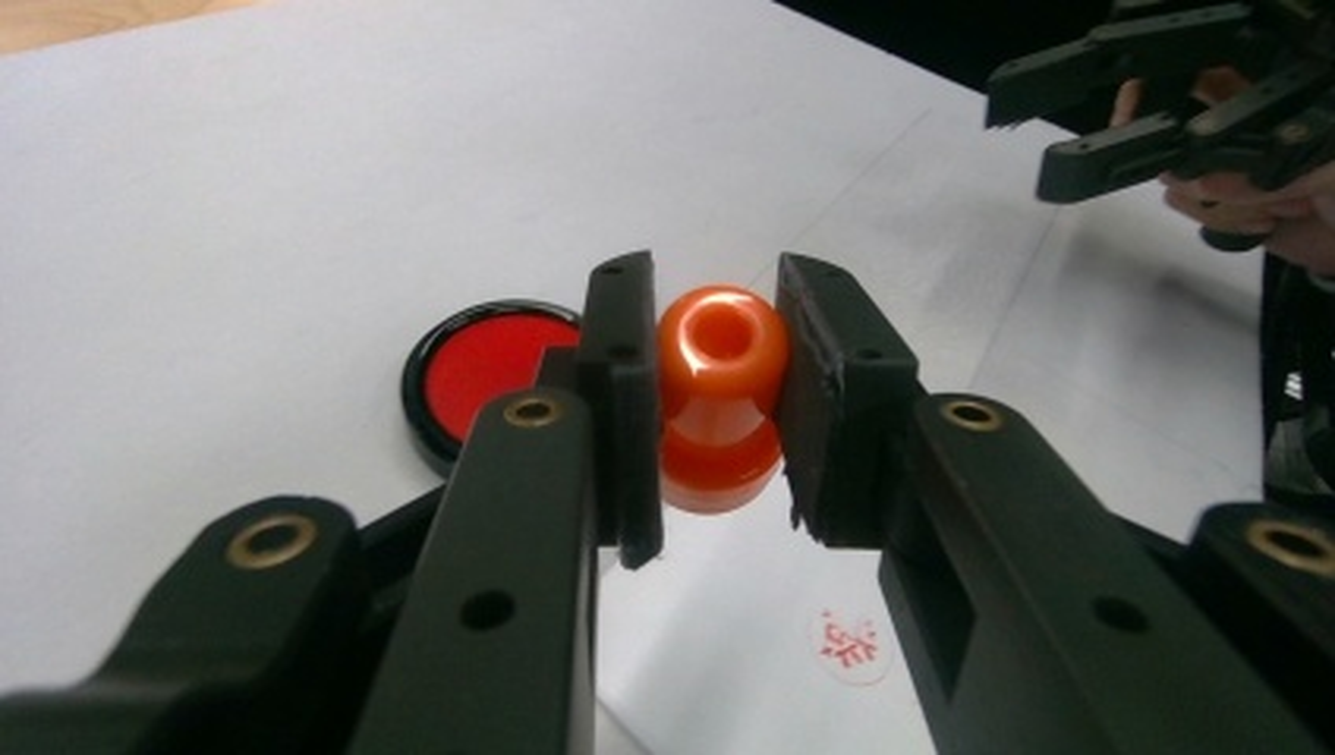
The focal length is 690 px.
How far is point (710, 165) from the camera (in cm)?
32.7
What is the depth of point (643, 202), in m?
0.29
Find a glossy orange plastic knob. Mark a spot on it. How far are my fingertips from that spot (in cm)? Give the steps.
Where the fingertips would meet: at (697, 348), depth ≈ 10.8 cm
Glossy orange plastic knob: at (719, 328), depth ≈ 10.3 cm
Ahead = object depth - fingertip depth = 10.3 - 10.8 = -0.5 cm
Right of the fingertips ≈ 0.3 cm
Down from the fingertips ≈ -0.3 cm
Straight-line distance = √(ahead² + right² + down²) = √((-0.5)² + 0.3² + (-0.3)²) = 0.7 cm
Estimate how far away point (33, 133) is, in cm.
24.7
